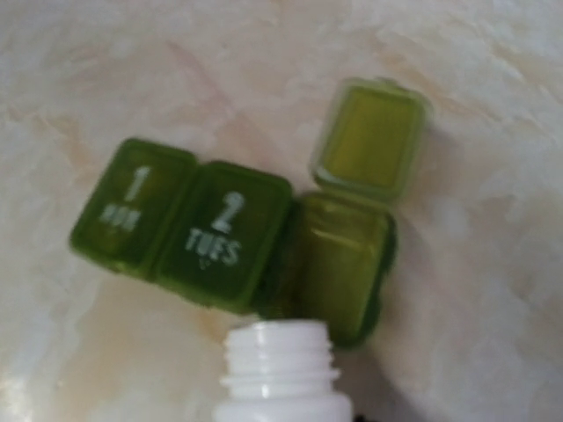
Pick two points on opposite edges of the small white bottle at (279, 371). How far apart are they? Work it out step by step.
Actual span ≈ 2.3 cm
Edges: (229, 371), (339, 371)
Span in the image = 339 − 229 = 110 px
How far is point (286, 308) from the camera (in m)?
0.113
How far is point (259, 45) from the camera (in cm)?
20.4
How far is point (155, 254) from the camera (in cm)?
11.7
